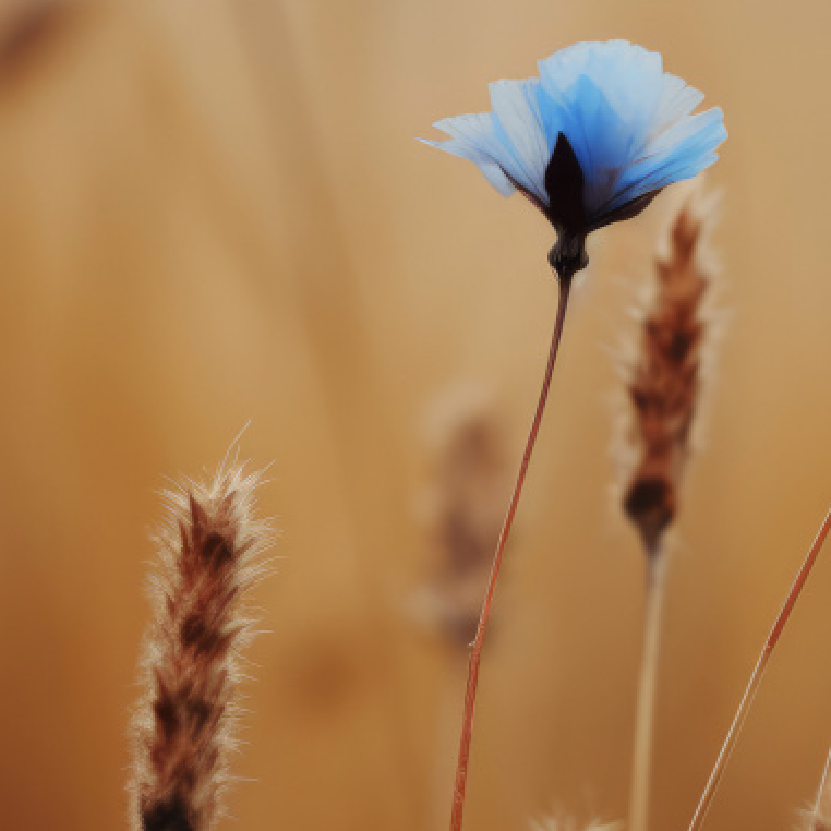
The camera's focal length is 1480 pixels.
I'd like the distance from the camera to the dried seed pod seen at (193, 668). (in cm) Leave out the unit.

16.8

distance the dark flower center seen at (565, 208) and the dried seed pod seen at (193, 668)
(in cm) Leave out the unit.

6.7

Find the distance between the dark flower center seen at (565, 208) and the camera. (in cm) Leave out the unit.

16.7

